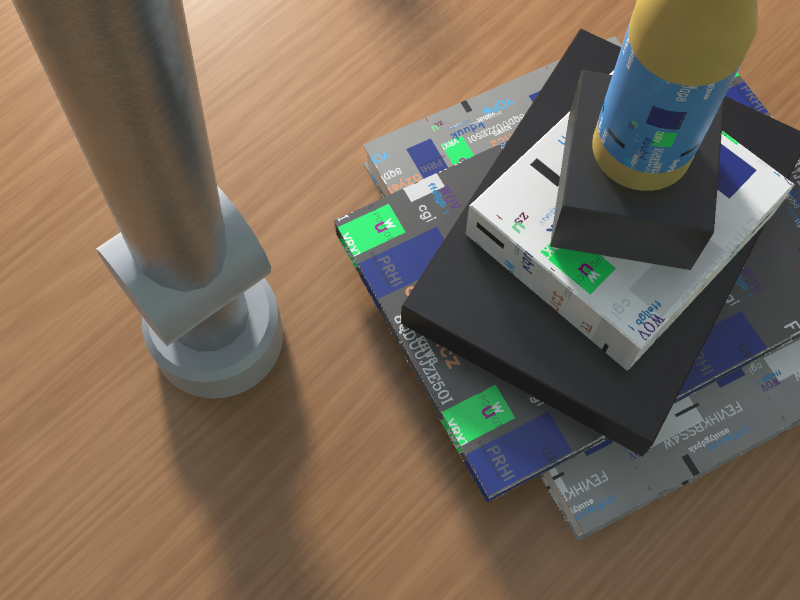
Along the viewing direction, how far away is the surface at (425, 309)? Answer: 503 millimetres
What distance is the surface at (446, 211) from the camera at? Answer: 551 millimetres
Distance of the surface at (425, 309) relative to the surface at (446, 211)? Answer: 71 millimetres
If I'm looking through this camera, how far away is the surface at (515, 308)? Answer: 503 millimetres
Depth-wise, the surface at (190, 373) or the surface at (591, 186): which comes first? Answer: the surface at (591, 186)
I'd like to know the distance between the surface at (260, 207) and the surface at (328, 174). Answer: 44 millimetres
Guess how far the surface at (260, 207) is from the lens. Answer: 593 millimetres
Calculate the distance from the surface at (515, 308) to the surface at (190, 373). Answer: 165 millimetres
